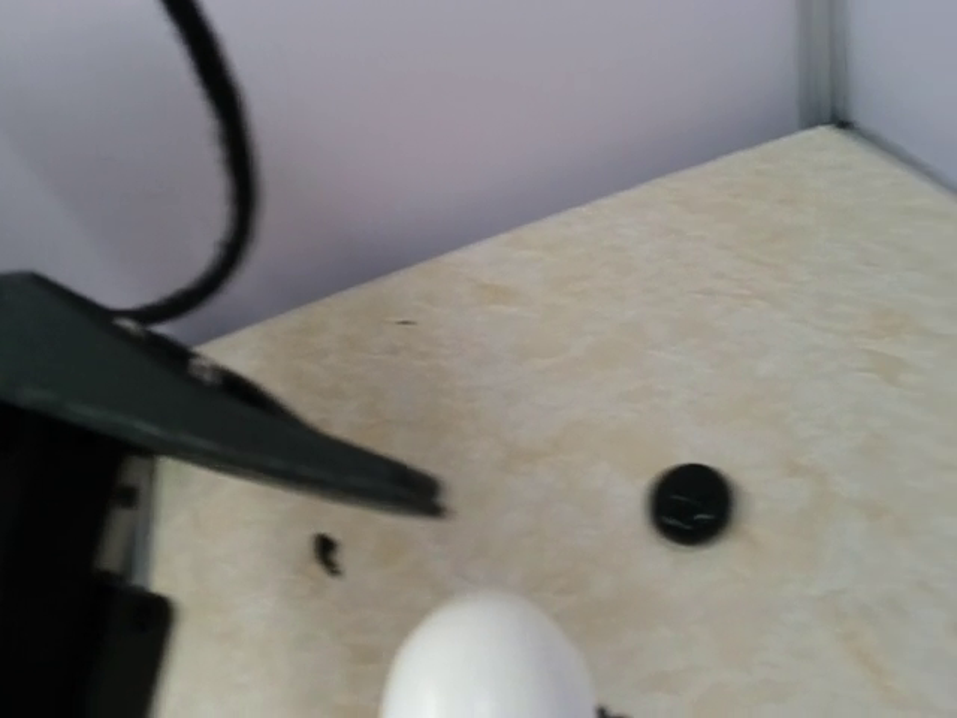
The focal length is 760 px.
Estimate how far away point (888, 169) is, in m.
0.647
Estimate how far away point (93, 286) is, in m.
0.688
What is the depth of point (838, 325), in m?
0.510
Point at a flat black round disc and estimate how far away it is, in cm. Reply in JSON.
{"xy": [690, 503], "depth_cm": 40.8}
